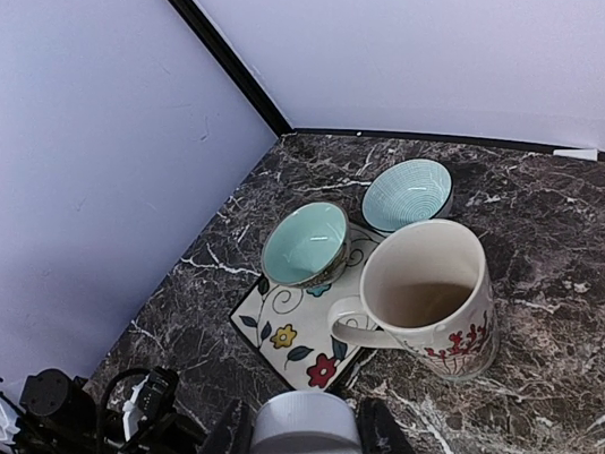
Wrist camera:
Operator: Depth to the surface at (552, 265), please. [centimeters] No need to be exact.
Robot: 33 cm
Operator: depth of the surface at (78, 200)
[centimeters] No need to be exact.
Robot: 64 cm
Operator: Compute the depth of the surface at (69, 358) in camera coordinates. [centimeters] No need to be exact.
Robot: 67 cm
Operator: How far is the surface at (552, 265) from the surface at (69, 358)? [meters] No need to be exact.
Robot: 0.84 m
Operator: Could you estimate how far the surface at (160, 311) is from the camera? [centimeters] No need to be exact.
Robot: 67 cm
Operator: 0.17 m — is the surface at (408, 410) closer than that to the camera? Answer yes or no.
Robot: No
